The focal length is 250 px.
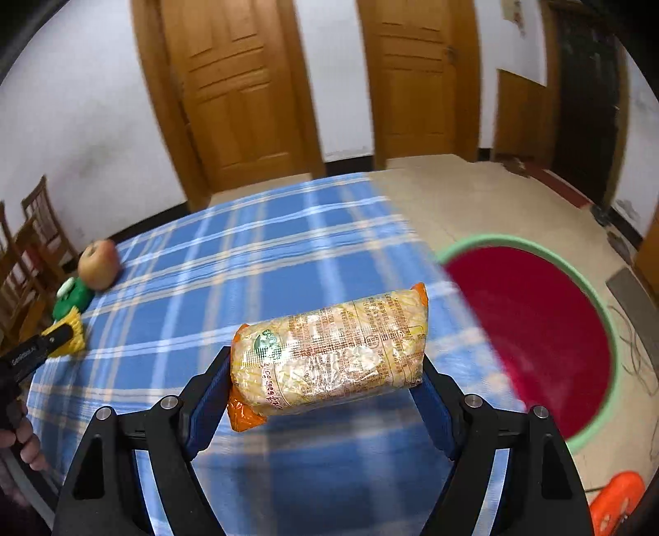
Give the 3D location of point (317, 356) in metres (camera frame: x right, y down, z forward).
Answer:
(-0.002, 0.028, 0.093)

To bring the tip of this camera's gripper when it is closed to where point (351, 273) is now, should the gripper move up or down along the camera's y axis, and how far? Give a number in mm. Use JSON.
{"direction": "up", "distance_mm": 44}

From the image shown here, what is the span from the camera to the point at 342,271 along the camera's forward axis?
0.214m

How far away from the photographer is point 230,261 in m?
0.248

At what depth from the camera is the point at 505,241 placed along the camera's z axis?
23.9 cm

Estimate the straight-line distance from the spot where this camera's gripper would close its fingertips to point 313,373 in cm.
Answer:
4.0

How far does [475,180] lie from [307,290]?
72.36 inches

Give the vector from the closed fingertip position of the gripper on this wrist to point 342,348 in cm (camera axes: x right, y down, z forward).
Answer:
(0.6, -1.2, -3.6)

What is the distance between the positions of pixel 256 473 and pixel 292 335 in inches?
3.56

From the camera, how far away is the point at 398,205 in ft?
4.357

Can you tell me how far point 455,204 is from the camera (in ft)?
4.182

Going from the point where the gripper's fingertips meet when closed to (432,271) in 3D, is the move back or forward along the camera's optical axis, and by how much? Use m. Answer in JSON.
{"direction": "forward", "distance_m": 0.070}

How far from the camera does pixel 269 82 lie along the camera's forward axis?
50.61 inches

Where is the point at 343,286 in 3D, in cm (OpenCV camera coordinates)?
(1.5, 0.4, 20.2)

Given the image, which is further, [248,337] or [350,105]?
[350,105]

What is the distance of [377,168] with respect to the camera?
168.5 centimetres

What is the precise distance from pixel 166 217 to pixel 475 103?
8.298 ft

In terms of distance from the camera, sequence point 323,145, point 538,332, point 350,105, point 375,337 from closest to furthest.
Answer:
point 375,337
point 538,332
point 350,105
point 323,145

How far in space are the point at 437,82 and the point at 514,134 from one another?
873 millimetres

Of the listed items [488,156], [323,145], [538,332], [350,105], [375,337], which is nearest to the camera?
[375,337]

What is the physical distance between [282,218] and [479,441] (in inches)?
11.26

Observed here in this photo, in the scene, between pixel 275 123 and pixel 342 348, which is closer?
pixel 342 348

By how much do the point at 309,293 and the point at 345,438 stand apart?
0.375 feet

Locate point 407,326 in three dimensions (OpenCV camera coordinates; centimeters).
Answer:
(3.2, 1.7, 9.2)

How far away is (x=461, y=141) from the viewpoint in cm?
170.4

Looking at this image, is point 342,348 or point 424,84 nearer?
point 342,348

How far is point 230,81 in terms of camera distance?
123.9cm
